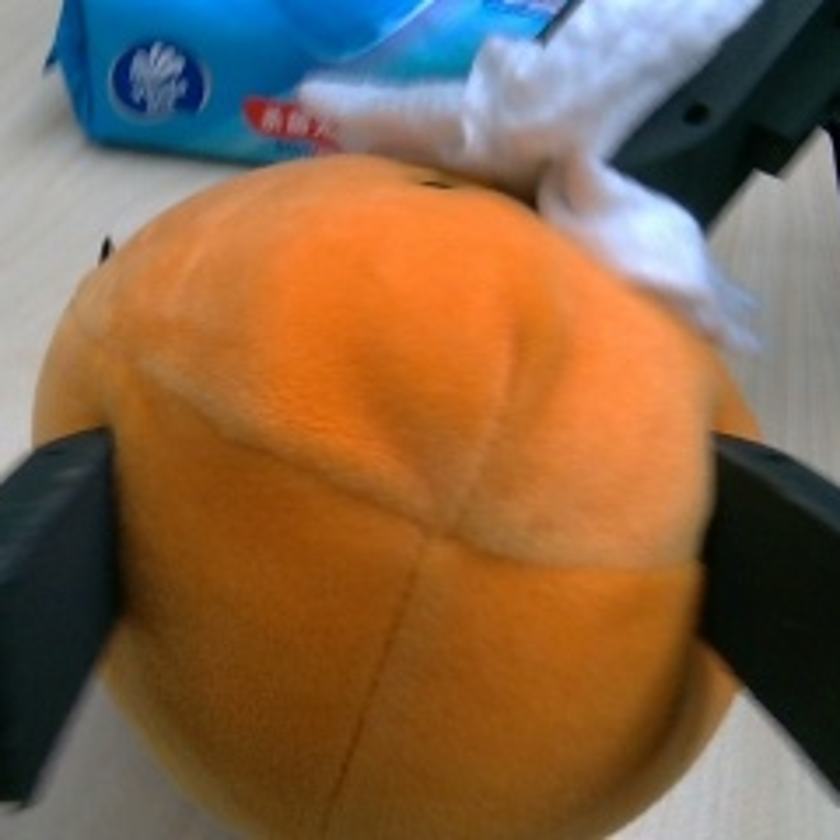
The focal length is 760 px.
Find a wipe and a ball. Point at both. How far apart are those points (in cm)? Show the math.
Wipe: at (586, 120), depth ≈ 8.6 cm
Ball: at (414, 460), depth ≈ 7.0 cm
Difference across the image ≈ 4.3 cm
Depth difference = 8.6 - 7.0 = 1.6 cm
Straight-line distance = √(difference across the image² + depth difference²) = √(4.3² + 1.6²) = 4.6 cm
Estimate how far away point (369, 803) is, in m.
0.07
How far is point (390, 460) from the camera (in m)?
0.07
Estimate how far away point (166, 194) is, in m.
0.28
